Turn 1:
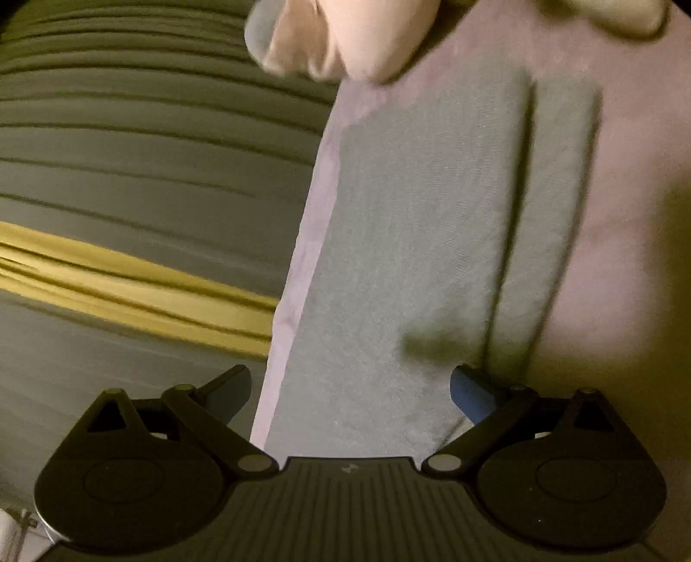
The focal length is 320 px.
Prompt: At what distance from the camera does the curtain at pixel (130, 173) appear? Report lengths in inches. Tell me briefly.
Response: About 37.2 inches from the camera.

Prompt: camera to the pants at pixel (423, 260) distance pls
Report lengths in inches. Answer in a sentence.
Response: It's 7.7 inches away.

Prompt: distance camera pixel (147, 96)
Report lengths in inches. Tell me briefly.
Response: Roughly 34.5 inches.

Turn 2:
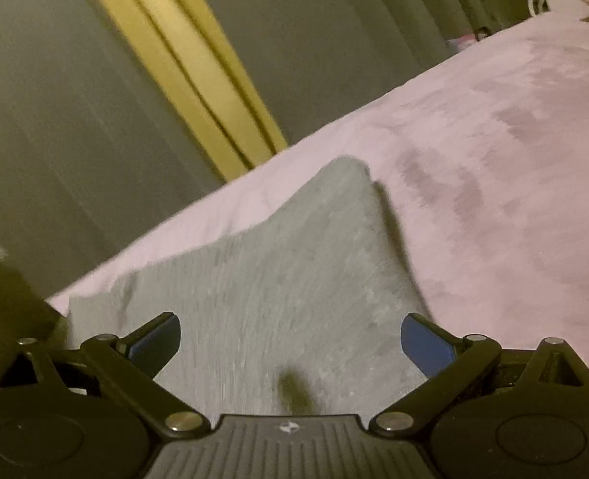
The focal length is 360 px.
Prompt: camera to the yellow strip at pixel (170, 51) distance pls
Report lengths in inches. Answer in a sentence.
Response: It's 39.4 inches away.

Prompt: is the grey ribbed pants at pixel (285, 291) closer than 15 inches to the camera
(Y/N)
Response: Y

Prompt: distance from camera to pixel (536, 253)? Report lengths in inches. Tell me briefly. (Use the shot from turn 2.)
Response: Approximately 7.4 inches.

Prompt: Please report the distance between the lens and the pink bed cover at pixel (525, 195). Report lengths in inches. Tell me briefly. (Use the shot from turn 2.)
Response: Somewhere near 8.7 inches.

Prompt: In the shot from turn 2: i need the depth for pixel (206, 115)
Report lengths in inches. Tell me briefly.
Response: Roughly 44.0 inches.

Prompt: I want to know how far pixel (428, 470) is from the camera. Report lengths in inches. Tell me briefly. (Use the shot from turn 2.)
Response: 1.8 inches from the camera.

